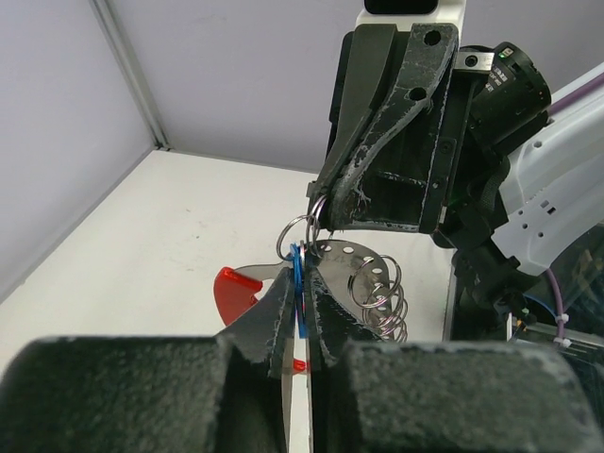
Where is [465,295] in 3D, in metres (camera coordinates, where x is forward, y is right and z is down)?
(0.503, 0.223, 0.090)

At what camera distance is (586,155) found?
0.296m

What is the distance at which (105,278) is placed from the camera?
0.639 m

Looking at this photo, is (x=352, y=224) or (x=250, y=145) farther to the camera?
(x=250, y=145)

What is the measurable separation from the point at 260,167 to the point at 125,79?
359 millimetres

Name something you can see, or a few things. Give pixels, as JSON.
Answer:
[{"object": "blue key", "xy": [296, 264]}, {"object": "keyring", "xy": [300, 229]}, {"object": "coiled chain", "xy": [378, 293]}]

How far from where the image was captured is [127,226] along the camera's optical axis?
71.8 centimetres

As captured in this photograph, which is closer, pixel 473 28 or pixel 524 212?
pixel 524 212

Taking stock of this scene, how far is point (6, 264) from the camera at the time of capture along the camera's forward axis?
645 millimetres

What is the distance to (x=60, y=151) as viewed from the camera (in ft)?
2.310

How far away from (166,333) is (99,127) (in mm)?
487

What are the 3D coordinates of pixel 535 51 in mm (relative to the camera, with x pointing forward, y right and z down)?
(537, 342, -262)

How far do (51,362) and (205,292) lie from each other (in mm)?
590

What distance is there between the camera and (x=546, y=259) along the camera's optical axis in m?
0.398

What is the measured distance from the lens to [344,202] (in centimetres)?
13.5

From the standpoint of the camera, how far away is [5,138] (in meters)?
0.608

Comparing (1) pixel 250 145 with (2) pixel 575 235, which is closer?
(2) pixel 575 235

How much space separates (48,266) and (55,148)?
22.2 centimetres
